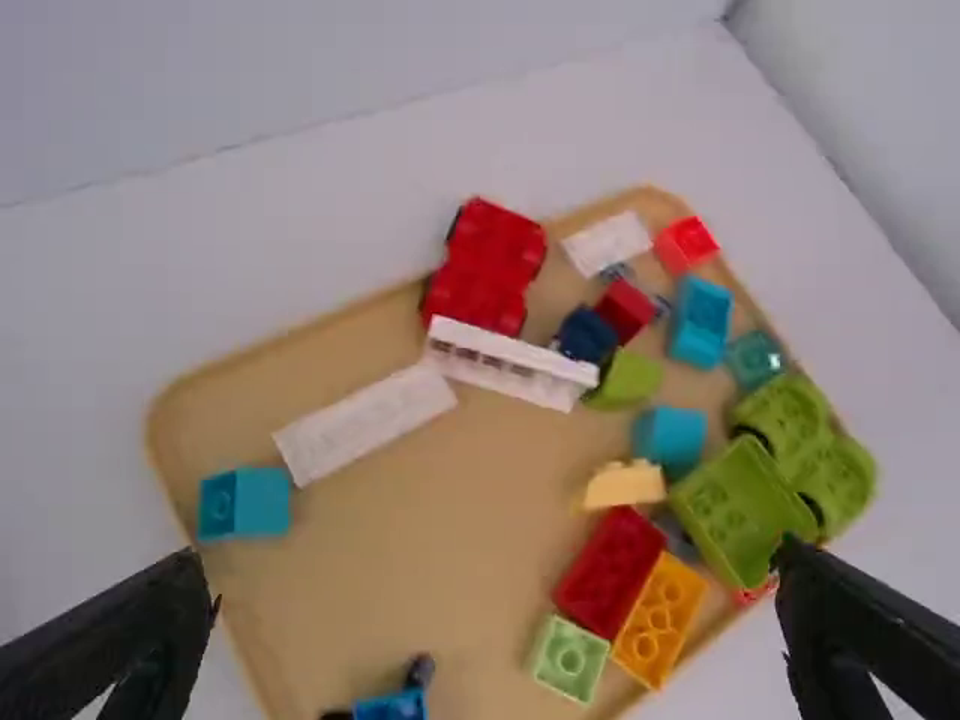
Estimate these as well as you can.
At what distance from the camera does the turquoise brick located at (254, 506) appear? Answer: 0.282 m.
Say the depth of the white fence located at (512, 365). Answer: 0.338 m.
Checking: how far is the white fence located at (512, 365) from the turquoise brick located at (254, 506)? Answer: 0.154 m.
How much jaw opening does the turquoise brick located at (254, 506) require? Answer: 0.044 m.
